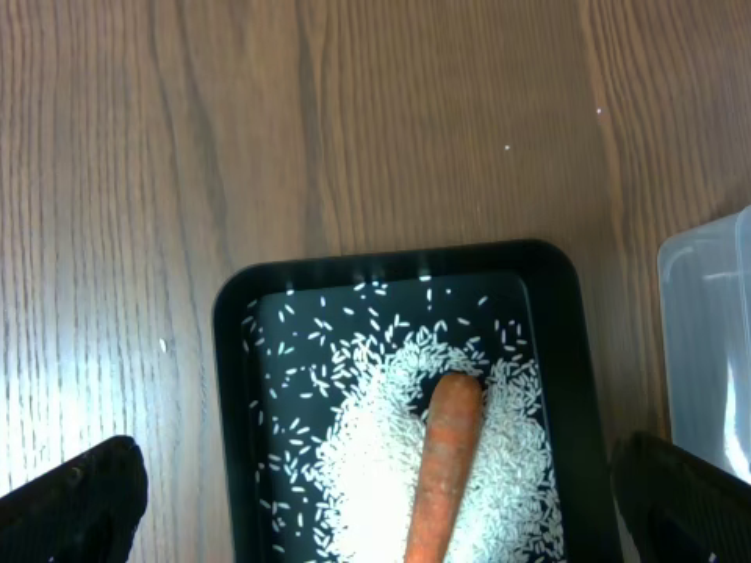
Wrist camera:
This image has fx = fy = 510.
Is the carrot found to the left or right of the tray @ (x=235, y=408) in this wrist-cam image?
Right.
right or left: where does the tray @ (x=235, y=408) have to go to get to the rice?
Right.
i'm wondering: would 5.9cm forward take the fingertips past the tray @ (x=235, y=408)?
No.
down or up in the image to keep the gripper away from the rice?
Up.
